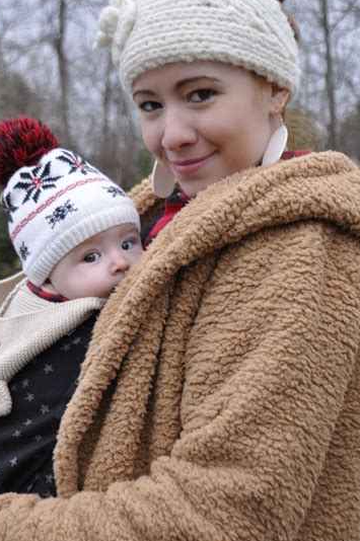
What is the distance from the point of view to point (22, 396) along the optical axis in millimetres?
1631

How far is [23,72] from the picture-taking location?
14.6m

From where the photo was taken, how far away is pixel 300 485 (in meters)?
1.22

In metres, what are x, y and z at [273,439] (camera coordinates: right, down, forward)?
(0.17, 0.30, 1.20)

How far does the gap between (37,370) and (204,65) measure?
32.9 inches

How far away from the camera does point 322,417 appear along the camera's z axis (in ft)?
4.07

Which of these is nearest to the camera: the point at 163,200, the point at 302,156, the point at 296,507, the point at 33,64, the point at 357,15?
the point at 296,507

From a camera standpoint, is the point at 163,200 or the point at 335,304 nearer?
the point at 335,304

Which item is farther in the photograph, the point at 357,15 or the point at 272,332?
the point at 357,15

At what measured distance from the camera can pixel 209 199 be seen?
146 centimetres

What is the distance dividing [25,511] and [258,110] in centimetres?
104

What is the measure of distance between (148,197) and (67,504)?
111cm

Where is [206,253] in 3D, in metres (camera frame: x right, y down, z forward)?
(0.05, -0.03, 1.38)

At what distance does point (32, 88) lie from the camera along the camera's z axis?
14269 millimetres

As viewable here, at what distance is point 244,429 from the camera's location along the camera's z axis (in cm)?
120

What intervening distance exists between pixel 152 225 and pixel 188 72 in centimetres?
66

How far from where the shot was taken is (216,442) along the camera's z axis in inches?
47.6

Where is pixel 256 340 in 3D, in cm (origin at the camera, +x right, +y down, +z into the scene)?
(15, 13, 127)

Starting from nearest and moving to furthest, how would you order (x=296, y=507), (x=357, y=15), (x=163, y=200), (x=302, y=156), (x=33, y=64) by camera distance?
(x=296, y=507) < (x=302, y=156) < (x=163, y=200) < (x=357, y=15) < (x=33, y=64)

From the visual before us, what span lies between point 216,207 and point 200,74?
358 mm

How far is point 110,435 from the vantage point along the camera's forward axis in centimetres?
136

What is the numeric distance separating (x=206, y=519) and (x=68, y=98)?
14.0 metres

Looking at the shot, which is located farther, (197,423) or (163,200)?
(163,200)
